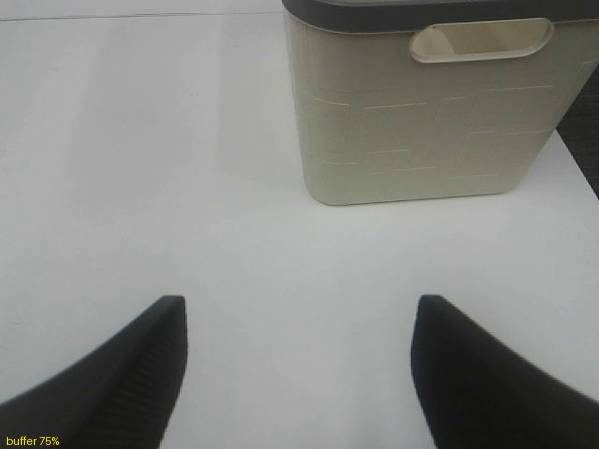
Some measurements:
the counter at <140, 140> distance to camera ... 20.7 in
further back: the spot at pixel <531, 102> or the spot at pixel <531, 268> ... the spot at pixel <531, 268>
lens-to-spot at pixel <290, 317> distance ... 15.3 in
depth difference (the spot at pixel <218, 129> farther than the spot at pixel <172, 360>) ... 17.1 in
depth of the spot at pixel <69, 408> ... 2.7 in
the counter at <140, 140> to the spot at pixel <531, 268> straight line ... 16.5 in
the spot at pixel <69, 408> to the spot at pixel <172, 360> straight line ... 1.5 in
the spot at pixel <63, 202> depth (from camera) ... 18.3 in
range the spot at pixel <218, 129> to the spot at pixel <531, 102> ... 12.9 in
